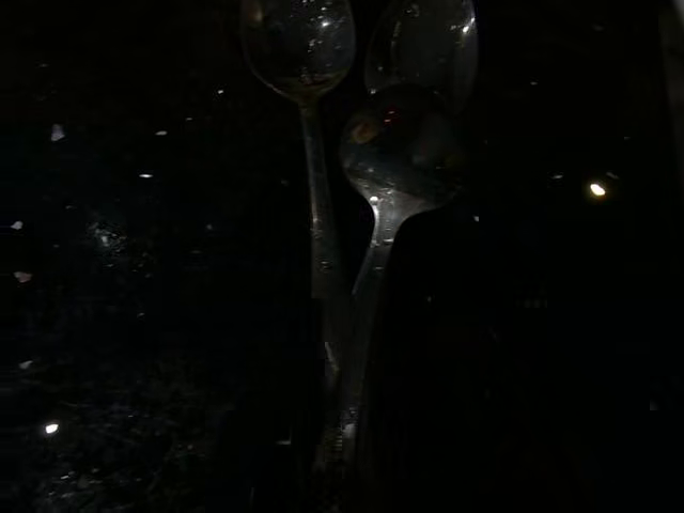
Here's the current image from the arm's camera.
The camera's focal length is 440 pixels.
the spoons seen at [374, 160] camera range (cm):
11.3
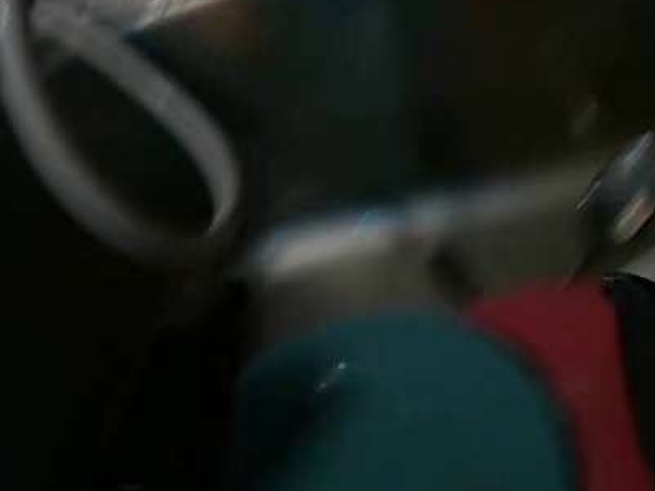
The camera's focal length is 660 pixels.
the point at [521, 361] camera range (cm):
31.2
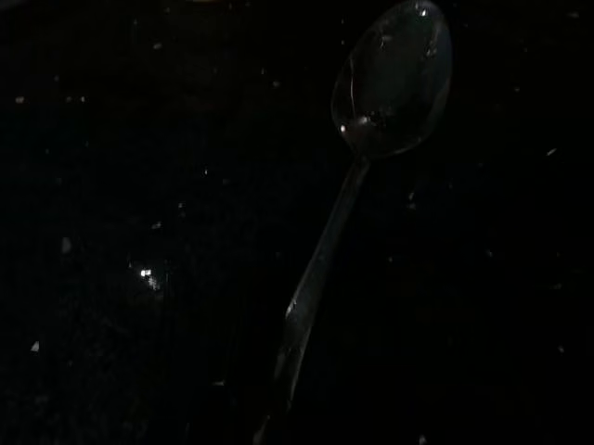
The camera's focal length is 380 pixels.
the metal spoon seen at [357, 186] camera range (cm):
12.4
